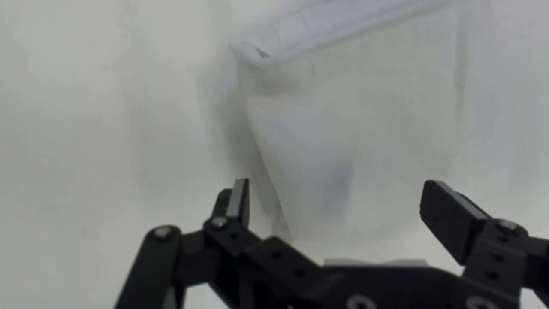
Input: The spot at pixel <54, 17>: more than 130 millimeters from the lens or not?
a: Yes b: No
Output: a: Yes
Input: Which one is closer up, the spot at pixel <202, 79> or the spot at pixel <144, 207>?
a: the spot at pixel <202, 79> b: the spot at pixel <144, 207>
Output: a: the spot at pixel <202, 79>
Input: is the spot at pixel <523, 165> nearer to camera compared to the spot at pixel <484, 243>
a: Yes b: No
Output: b: No
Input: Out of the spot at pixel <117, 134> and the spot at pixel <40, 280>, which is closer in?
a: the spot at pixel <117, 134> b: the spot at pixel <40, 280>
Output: a: the spot at pixel <117, 134>
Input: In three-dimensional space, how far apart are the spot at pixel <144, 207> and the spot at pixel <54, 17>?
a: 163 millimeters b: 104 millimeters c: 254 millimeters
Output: a: 163 millimeters
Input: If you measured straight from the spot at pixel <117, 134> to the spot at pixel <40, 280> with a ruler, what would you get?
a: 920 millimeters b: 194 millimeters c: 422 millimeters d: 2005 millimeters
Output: b: 194 millimeters
